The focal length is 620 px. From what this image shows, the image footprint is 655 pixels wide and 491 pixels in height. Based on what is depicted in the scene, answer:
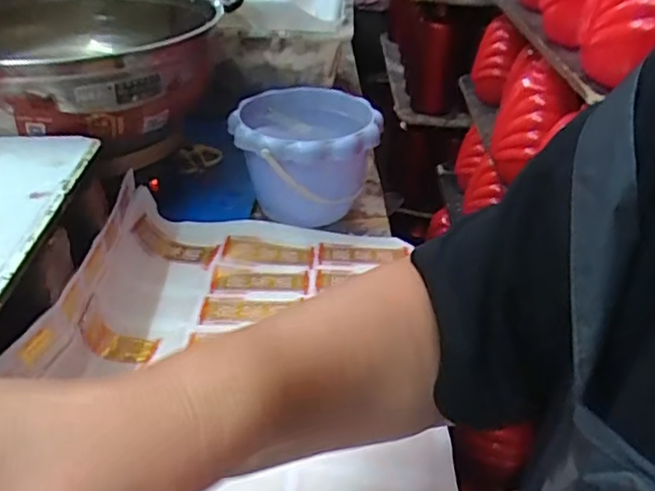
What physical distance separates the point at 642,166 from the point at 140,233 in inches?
19.36

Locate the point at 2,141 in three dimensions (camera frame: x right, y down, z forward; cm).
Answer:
(-28.6, -9.2, 53.7)

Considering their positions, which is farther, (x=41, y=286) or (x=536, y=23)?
(x=536, y=23)

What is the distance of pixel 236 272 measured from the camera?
0.611 meters

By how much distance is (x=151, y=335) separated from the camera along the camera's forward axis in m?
0.538

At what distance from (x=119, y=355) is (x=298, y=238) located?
9.36 inches

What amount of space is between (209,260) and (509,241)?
400 millimetres

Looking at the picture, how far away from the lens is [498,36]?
38.44 inches

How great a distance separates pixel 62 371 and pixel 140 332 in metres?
0.089

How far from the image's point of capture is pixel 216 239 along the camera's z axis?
2.280ft

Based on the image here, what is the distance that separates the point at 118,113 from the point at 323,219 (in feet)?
0.806

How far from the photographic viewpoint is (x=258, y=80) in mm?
932

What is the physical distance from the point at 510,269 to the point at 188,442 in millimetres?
161

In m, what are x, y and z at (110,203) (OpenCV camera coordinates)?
(-0.213, -0.042, 0.603)

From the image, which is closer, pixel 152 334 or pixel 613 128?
pixel 613 128

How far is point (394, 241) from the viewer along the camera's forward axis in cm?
66.5

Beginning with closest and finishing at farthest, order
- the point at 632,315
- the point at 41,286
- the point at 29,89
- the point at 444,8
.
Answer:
the point at 632,315 → the point at 41,286 → the point at 29,89 → the point at 444,8

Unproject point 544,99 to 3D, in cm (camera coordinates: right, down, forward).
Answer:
(24.1, -16.3, 69.7)

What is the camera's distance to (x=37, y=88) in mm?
516

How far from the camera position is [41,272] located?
1.356ft

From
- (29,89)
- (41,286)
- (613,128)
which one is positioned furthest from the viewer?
(29,89)

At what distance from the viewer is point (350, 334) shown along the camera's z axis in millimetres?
283
